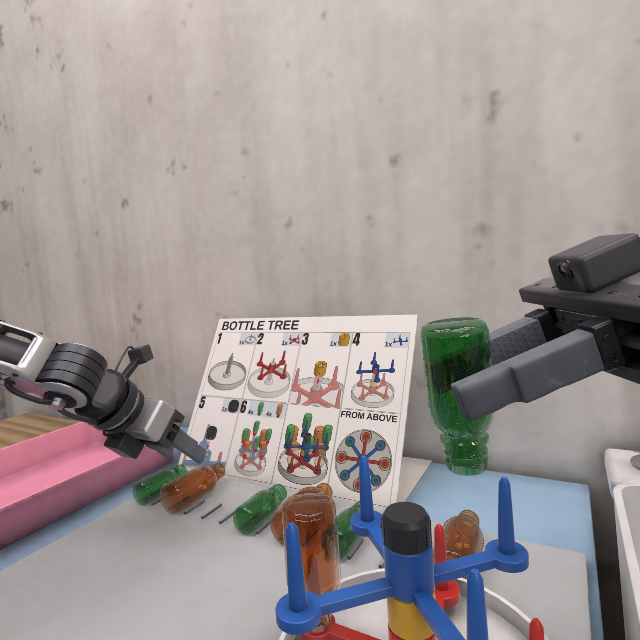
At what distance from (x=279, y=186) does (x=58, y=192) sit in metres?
0.729

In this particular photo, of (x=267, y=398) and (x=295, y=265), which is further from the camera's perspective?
(x=295, y=265)

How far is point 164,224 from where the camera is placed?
1031 millimetres

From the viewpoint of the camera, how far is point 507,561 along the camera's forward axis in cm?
33.8

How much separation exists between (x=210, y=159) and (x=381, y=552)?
0.836 m

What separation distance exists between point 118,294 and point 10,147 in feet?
1.993

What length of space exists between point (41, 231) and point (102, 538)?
101.0 centimetres

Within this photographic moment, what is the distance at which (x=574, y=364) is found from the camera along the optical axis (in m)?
0.224

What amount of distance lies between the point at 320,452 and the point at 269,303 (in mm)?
342

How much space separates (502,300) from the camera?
0.695 metres

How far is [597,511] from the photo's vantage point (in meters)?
0.665

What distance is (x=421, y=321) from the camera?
2.500ft

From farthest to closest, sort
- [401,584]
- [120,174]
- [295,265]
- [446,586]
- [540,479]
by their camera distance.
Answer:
[120,174], [295,265], [540,479], [446,586], [401,584]

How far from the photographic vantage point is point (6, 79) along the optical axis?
126.7 centimetres

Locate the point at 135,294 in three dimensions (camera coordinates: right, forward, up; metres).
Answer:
(-0.462, 1.108, 0.064)

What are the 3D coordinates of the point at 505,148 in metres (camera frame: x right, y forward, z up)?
(0.280, 0.668, 0.259)

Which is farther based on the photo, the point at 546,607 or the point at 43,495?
the point at 43,495

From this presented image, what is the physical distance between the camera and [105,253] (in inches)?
45.11

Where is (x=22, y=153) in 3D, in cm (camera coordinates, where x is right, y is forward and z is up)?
(-85.5, 127.1, 47.9)

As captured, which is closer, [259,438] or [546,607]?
[546,607]

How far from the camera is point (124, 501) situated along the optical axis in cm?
71.2

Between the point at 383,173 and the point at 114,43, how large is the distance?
76.6 centimetres

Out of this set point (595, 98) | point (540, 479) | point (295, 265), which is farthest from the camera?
point (295, 265)
